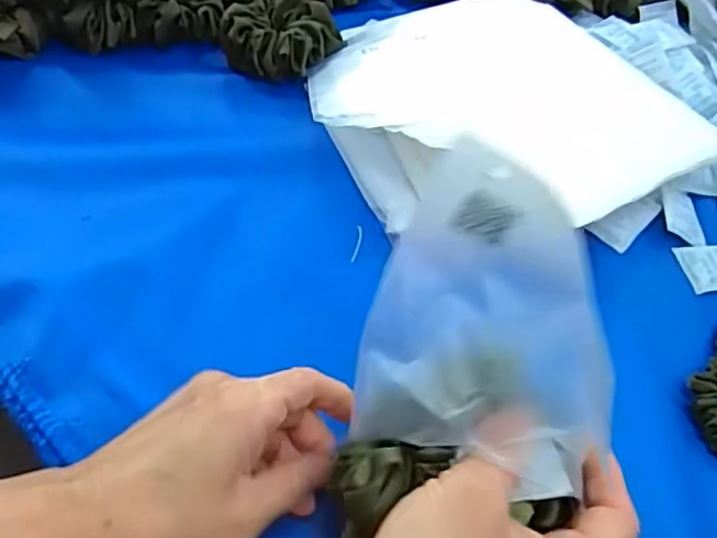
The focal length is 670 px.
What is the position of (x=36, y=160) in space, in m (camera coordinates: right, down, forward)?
(-0.212, -0.071, 0.432)

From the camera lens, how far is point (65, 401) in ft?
1.081

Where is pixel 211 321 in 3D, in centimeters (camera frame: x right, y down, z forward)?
(-8.3, 2.9, 37.3)

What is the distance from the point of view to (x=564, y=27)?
0.508 metres

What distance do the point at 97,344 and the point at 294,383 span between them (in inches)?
5.29

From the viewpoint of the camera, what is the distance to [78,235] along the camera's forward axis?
39.3cm

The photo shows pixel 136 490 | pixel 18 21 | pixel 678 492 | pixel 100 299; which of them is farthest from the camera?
pixel 18 21

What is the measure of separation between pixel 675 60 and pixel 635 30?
4.2 cm

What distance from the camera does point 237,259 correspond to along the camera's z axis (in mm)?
398

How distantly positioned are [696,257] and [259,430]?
0.293 m

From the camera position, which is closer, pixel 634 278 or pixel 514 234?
pixel 514 234

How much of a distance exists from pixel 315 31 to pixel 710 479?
0.382 metres

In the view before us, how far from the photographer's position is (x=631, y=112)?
44.0cm

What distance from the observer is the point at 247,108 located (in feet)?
1.586

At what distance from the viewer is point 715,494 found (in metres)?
0.327

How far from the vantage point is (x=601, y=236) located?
1.353 ft

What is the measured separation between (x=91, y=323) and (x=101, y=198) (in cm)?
9.2

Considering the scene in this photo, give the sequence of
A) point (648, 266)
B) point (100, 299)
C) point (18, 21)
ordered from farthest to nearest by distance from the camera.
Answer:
point (18, 21), point (648, 266), point (100, 299)

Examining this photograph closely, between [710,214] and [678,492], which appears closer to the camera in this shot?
[678,492]

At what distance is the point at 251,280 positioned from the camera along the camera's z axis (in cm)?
39.1

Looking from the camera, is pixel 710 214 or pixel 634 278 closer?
pixel 634 278

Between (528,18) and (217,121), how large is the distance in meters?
0.250

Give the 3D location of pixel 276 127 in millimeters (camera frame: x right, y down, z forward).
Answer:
(-58, -100, 470)
